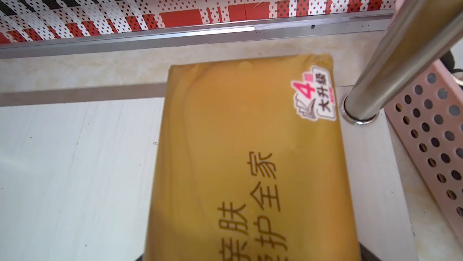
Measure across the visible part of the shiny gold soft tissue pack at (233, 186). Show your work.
True size ≈ 7.7 cm
Opposite edges: (153, 186), (348, 186)
Size in the image = 348 − 153 = 195 px
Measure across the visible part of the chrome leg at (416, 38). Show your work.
True size ≈ 2.8 cm
Opposite edges: (396, 16), (435, 59)
Size in the image = √((435 − 396)² + (59 − 16)²) = 58 px
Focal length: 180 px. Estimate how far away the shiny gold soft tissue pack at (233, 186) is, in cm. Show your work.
Distance = focal length × true size / size in the image = 180 × 7.7 / 195 = 7.1 cm
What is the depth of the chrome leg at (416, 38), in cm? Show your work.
Distance = focal length × true size / size in the image = 180 × 2.8 / 58 = 8.7 cm
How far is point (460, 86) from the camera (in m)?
0.14
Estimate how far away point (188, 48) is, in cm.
28.2
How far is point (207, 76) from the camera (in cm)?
8.7
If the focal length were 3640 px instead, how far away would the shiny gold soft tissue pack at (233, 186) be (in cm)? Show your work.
Distance = focal length × true size / size in the image = 3640 × 7.7 / 195 = 143.7 cm
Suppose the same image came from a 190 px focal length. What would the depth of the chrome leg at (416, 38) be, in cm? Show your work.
Distance = focal length × true size / size in the image = 190 × 2.8 / 58 = 9.2 cm
